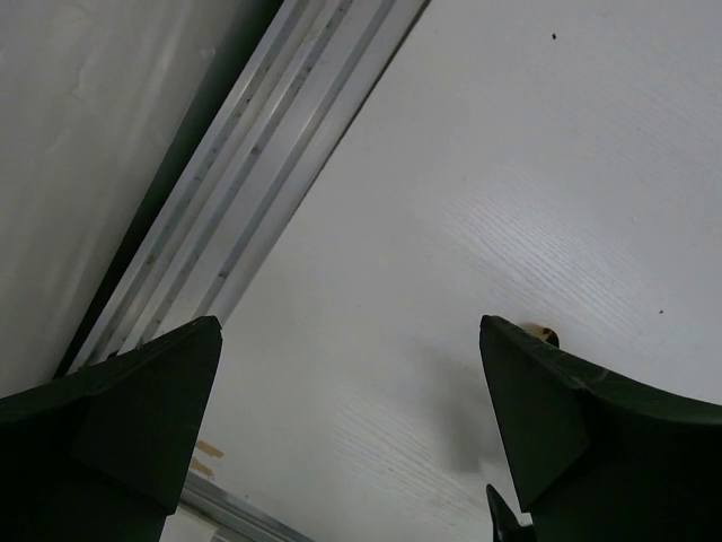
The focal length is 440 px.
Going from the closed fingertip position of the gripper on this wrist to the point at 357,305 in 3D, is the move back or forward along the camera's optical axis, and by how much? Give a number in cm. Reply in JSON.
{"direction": "forward", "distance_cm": 22.9}

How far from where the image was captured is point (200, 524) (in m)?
0.389

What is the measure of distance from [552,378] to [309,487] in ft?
1.164

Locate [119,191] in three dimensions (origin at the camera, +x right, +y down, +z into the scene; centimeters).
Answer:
(-20.2, -7.1, 36.1)

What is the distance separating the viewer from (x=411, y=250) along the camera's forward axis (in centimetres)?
37.5

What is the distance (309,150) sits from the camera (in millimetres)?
373

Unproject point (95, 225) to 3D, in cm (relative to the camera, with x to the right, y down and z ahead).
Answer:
(-21.8, -4.2, 35.5)

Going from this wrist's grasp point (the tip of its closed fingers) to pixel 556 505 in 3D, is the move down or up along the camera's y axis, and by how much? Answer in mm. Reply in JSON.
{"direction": "down", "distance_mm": 32}

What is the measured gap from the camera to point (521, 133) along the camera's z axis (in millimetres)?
369

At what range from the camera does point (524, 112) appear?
0.367 m

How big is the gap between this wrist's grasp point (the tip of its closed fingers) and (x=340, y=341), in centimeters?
23.5

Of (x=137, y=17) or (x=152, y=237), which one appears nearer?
(x=137, y=17)

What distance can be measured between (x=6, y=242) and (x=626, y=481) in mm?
330

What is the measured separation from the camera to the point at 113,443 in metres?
0.088

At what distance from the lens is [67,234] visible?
1.061 ft

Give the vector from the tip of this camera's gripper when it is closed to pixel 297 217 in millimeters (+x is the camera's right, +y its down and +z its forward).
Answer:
(-50, -66, 219)

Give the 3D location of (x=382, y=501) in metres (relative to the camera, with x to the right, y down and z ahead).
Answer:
(0.017, 0.204, 0.399)

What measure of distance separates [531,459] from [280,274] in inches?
11.53

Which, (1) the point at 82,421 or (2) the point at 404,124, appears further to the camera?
(2) the point at 404,124

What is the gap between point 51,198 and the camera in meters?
0.284

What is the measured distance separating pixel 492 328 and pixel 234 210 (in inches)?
11.73

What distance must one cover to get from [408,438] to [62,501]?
1.142 feet

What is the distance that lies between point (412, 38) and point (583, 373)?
1.119 ft

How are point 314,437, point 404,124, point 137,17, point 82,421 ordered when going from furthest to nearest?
point 314,437
point 404,124
point 137,17
point 82,421

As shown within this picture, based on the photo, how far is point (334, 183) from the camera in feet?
1.203

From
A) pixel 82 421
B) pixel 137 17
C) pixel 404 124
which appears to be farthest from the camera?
pixel 404 124
